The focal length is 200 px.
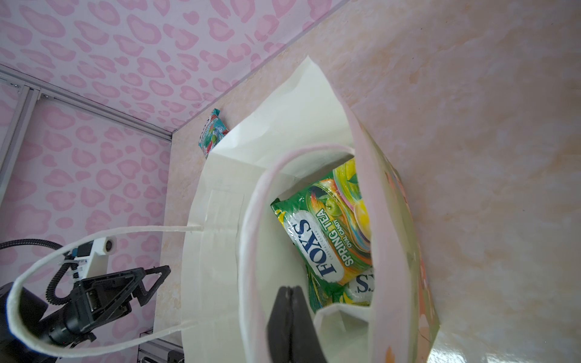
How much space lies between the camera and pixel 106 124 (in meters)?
0.764

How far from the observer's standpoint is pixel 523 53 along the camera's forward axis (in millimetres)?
267

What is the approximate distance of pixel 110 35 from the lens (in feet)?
1.718

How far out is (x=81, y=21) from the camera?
0.490m

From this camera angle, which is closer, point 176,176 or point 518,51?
point 518,51

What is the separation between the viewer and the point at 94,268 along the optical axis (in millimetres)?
352

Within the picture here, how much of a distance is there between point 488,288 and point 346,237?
187 mm

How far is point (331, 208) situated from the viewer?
0.233 m

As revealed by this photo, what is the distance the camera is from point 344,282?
0.253 meters

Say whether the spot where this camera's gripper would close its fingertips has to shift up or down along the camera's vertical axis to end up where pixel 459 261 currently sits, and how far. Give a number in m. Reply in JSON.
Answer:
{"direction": "down", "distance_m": 0.048}

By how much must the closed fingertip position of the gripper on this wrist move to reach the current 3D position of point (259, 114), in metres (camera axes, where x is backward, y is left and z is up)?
(-0.054, 0.020, 0.096)

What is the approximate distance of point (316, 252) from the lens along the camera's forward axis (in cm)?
24.5

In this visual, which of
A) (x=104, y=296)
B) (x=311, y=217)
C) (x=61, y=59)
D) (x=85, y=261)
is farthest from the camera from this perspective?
(x=61, y=59)

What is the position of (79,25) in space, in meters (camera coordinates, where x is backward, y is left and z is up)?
(-0.499, 0.516, 0.361)

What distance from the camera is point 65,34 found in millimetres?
512

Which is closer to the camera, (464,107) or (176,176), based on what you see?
(464,107)

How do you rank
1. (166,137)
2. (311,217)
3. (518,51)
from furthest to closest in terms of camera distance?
(166,137) > (518,51) > (311,217)

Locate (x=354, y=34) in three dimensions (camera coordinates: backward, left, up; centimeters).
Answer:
(-42.7, -13.9, 29.1)

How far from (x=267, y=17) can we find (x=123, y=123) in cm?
68.9

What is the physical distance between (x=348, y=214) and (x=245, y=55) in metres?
0.569

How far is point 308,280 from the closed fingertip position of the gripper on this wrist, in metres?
0.194

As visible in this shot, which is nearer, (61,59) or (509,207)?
(509,207)

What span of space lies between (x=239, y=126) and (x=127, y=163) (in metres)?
0.866

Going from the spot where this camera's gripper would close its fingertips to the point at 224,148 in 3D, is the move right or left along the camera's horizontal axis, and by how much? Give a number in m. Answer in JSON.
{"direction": "left", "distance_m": 0.055}

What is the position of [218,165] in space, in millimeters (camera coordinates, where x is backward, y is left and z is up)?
(-188, 65, 14)

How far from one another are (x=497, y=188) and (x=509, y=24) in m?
0.218

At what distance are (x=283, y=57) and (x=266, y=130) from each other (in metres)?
0.473
